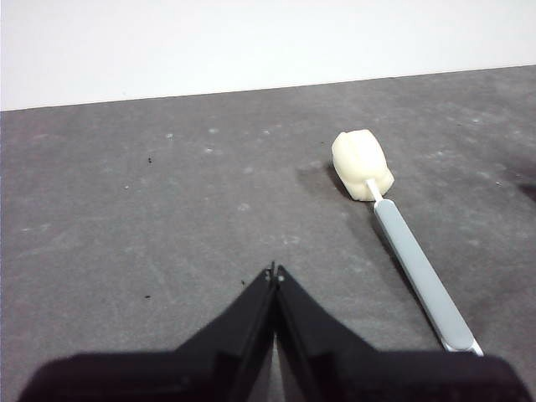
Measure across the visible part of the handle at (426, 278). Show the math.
Physical size ~ 1.9 cm
Edges: (413, 286), (435, 274)
Apparent size = sqrt((435 - 413)**2 + (286 - 274)**2) = 25 px
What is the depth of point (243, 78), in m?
0.736
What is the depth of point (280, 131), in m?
0.566
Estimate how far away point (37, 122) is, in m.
0.601
